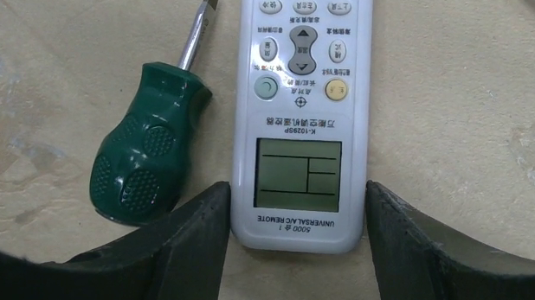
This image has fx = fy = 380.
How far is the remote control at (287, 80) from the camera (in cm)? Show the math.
Physical size ≈ 4.7 cm
Endpoints: (238, 78), (368, 84)
Apparent size = √((368 - 238)² + (84 - 78)²) = 130 px
Depth = focal length · physical size / apparent size = 380 · 4.7 / 130 = 13.7 cm
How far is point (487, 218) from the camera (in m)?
0.15
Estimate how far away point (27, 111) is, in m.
0.17
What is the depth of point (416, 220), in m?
0.10
